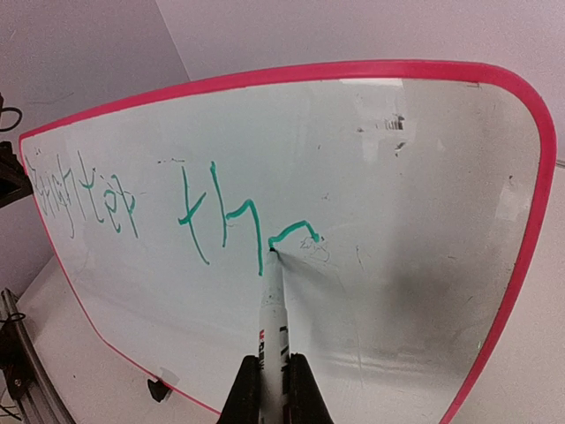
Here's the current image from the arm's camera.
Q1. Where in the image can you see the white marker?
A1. column 274, row 319

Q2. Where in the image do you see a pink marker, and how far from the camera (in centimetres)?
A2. This image doesn't seem to have a pink marker in it.

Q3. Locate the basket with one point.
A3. No basket in view, so I can't say.

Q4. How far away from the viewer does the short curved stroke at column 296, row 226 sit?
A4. Depth: 12.0 centimetres.

